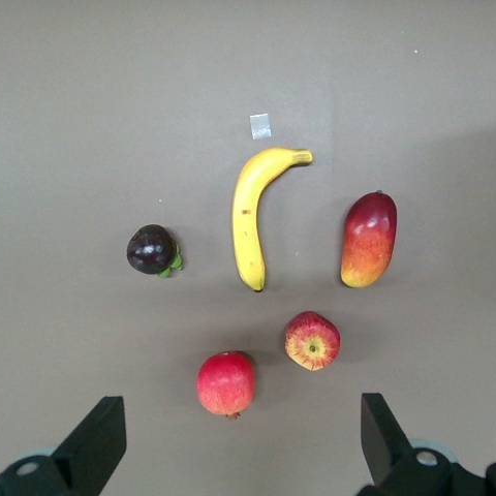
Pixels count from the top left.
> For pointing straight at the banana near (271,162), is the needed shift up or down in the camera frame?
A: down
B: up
B: up
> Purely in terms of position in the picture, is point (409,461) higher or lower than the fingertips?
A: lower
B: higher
A: lower
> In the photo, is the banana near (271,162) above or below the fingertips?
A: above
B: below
A: above
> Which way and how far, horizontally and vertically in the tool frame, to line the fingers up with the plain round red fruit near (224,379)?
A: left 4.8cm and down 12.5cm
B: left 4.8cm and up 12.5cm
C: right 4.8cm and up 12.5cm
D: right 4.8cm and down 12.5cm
A: left 4.8cm and down 12.5cm
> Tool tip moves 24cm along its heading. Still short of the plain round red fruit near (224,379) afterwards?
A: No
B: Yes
B: Yes
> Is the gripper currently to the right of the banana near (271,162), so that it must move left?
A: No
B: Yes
A: No
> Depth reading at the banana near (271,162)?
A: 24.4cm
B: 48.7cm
B: 48.7cm
